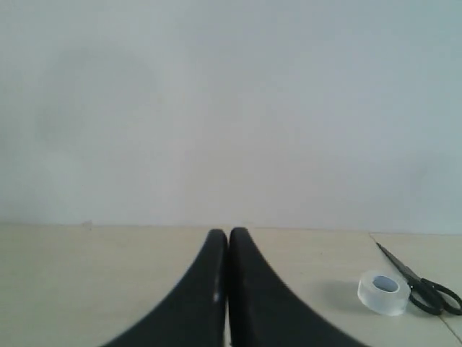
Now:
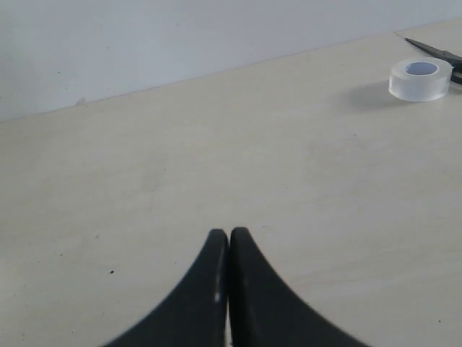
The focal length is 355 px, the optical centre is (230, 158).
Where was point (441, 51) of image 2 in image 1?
[404, 266]
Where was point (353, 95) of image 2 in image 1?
[327, 289]
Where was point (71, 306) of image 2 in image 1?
out of view
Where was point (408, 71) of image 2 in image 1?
[374, 283]
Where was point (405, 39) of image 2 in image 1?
[377, 244]
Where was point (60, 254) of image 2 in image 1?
out of view
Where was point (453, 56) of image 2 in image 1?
[413, 274]
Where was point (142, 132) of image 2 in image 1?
[137, 273]
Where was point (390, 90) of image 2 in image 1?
[358, 294]
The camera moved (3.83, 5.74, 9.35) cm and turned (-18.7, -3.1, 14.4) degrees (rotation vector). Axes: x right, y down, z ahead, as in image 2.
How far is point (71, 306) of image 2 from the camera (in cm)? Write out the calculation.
Match in image 1: out of view, so can't triangulate
Depth ≈ 30.9 cm
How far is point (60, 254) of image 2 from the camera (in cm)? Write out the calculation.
Match in image 1: out of view, so can't triangulate
Depth ≈ 36.2 cm
